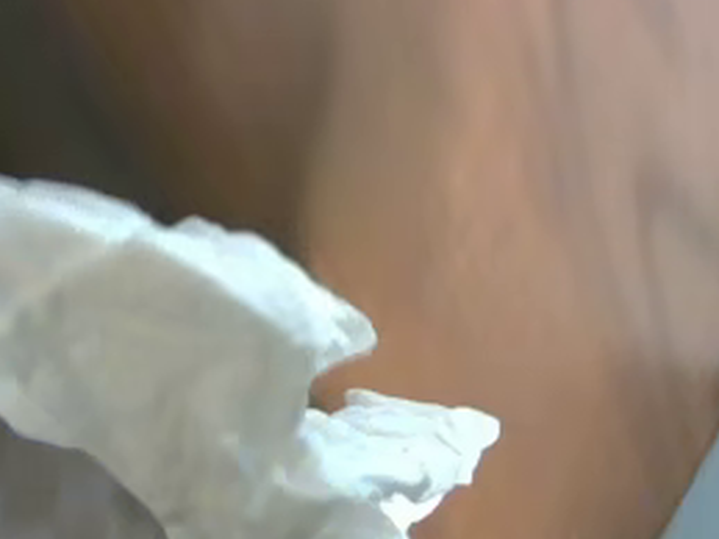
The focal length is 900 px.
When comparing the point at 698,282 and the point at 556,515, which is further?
the point at 698,282

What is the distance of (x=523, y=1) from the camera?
0.265m

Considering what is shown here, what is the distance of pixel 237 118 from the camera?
19.5 cm

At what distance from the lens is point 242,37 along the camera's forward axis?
19.3cm

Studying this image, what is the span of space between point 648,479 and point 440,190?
199 millimetres

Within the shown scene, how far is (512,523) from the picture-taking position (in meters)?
0.314

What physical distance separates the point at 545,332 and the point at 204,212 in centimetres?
15.1

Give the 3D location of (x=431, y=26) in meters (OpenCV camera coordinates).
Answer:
(0.017, -0.062, 0.238)

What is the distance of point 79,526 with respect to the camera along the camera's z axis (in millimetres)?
179

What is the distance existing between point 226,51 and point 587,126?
0.150 m

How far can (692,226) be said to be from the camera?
1.224ft

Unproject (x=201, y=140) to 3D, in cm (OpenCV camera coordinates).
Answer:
(-3.4, -2.7, 18.9)

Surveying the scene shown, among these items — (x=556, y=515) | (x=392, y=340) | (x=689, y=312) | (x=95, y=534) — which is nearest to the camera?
(x=95, y=534)

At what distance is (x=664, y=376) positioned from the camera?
0.382 meters

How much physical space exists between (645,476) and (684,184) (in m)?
0.121

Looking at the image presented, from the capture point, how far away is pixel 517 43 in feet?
0.876

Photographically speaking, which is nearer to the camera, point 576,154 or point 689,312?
point 576,154

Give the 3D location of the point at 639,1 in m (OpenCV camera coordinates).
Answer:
(0.090, -0.087, 0.312)

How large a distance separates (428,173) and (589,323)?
110mm

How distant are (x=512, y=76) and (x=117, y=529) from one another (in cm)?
16.6

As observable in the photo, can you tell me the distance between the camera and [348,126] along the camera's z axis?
0.728 ft

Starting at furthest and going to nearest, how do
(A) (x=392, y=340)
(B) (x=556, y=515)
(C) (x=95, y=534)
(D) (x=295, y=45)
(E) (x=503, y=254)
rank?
(B) (x=556, y=515)
(E) (x=503, y=254)
(A) (x=392, y=340)
(D) (x=295, y=45)
(C) (x=95, y=534)
